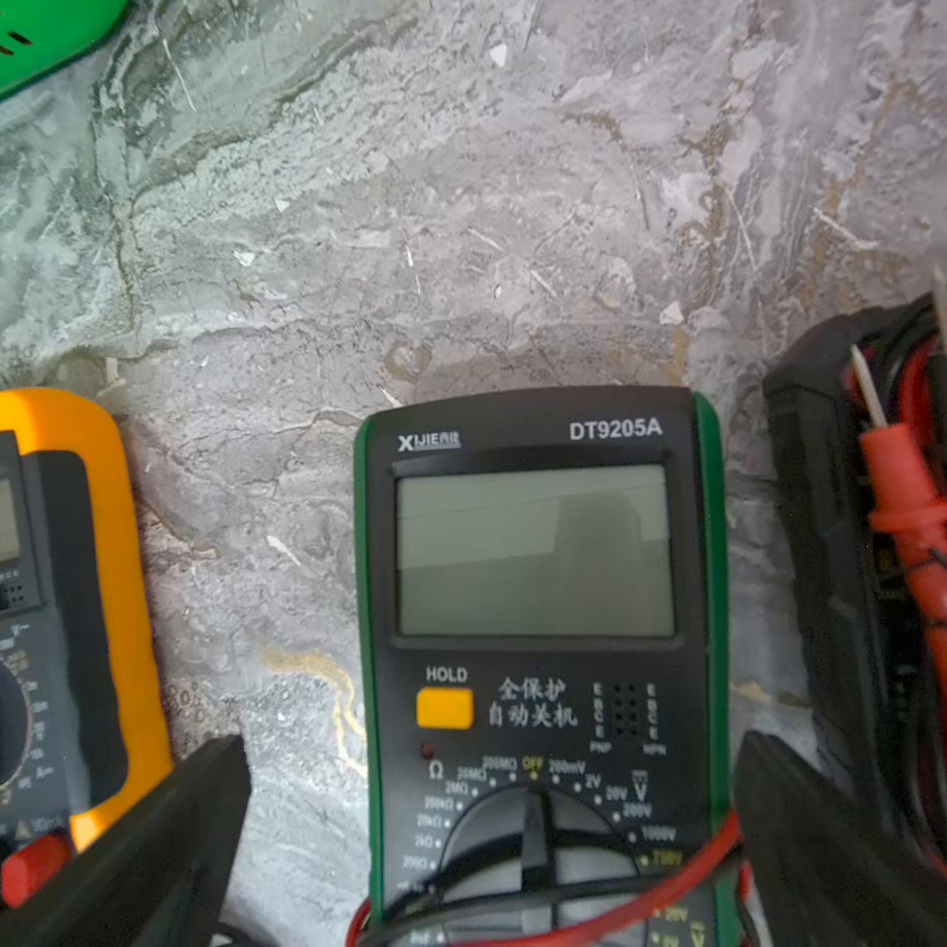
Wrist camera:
<question>How much left-right adjustment before the fingers are lined up with the green-cased multimeter at pixel (539, 504)? Roughly is fine.</question>
<answer>0.01 metres right</answer>
<question>up or down in the cam view to aim at the green-cased multimeter at pixel (539, 504)</question>
<answer>up</answer>
